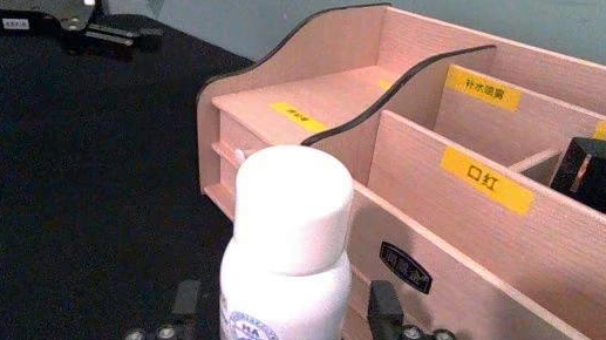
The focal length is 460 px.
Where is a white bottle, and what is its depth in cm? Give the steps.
Location: (285, 269)
Opposite edges: (221, 274), (351, 277)
Apparent span = sqrt((351 - 221)^2 + (277 - 274)^2) = 130 px
Physical span: about 4.1 cm
Distance from the camera = focal length * physical span / apparent span = 460 * 4.1 / 130 = 14.5 cm
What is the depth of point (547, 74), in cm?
30.1
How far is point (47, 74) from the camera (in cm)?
59.9
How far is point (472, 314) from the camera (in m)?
0.188
